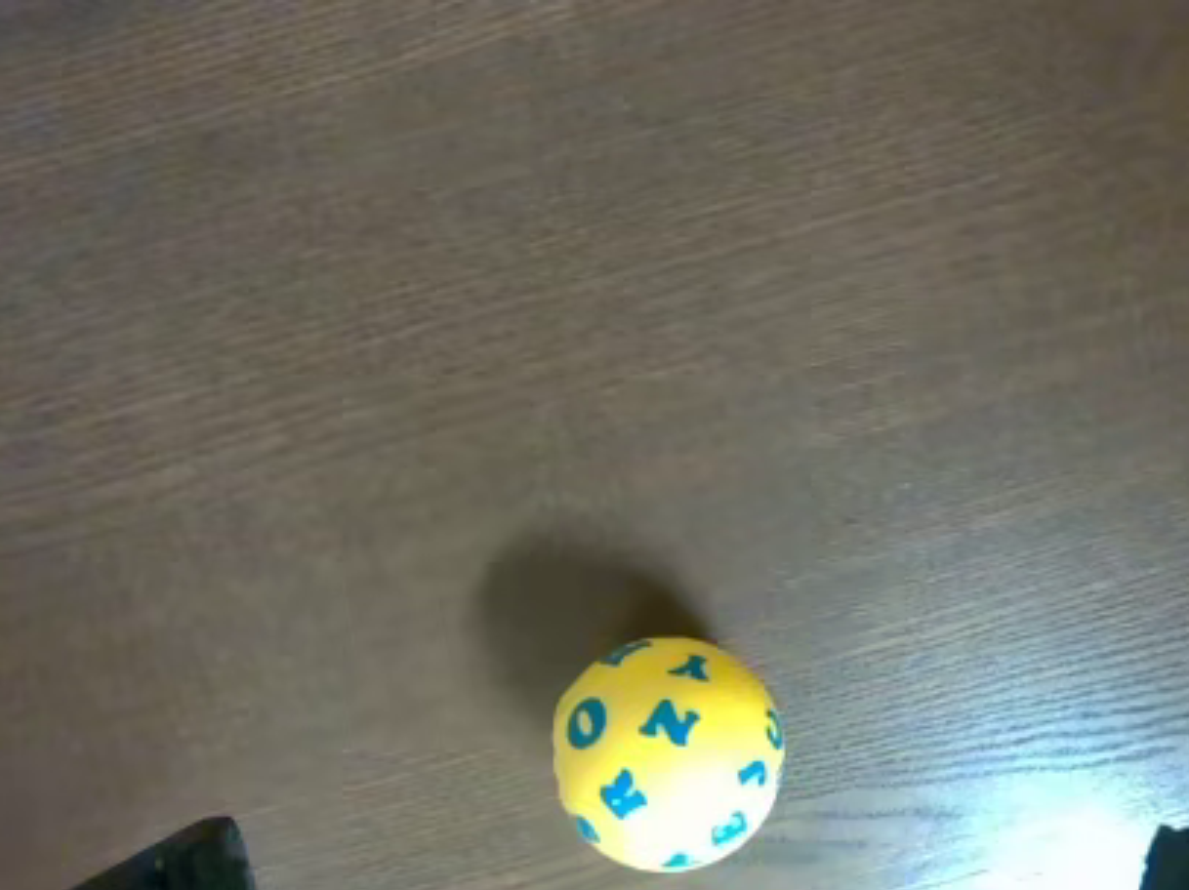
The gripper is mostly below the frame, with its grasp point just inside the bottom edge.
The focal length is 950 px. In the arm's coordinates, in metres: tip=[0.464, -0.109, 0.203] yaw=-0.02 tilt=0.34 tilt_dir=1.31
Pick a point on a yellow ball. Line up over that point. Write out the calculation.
Yellow ball: at (669, 727)
Spot straight below the gripper: (656, 568)
Error right in the picture: about 0.002 m
Error up in the picture: about -0.033 m
Picture right, in the arm's axes = (cos(yaw), sin(yaw)) = (cos(-0.02), sin(-0.02)) = (1.000, -0.020)
Picture up, in the arm's axes = (-sin(yaw), cos(yaw)) = (0.020, 1.000)
Move = error right * picture right + error up * picture up = 0.002 * (1.000, -0.020) + (-0.033) * (0.020, 1.000) = (0.001, -0.033) m
Target = tip + move = (0.464, -0.109) + (0.001, -0.033) = (0.465, -0.142) m
Distance to move = sqrt(0.001^2 + (-0.033)^2) = 0.033 m
Lined up to begin with (within 0.02 m)? 0.033 >= 0.02, so no
